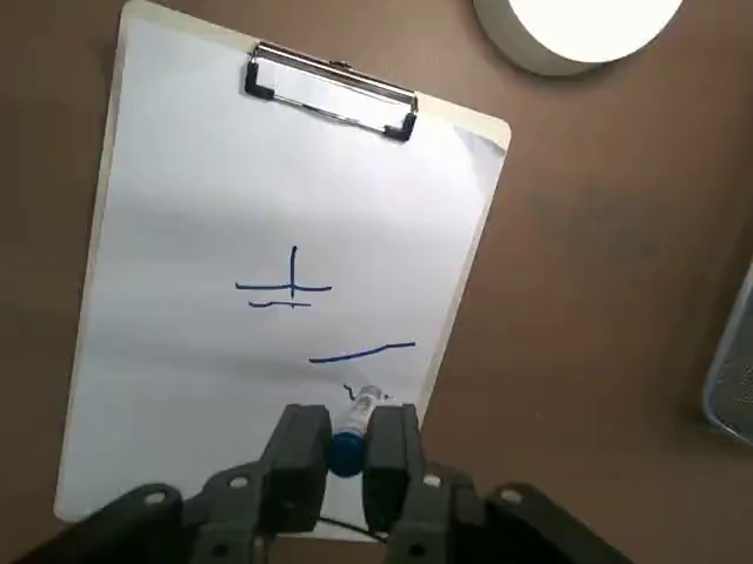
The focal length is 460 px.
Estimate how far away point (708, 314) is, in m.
0.345
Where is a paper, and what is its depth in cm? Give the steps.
Pixel: (212, 188)
Edges: (88, 258), (456, 308)
Size in the image = sqrt((456 - 88)**2 + (308 - 258)**2) = 371 px
Actual size ~ 22.1 cm
Distance = focal length * actual size / size in the image = 460 * 22.1 / 371 = 27.4 cm
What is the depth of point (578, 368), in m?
0.335
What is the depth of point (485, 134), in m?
0.276
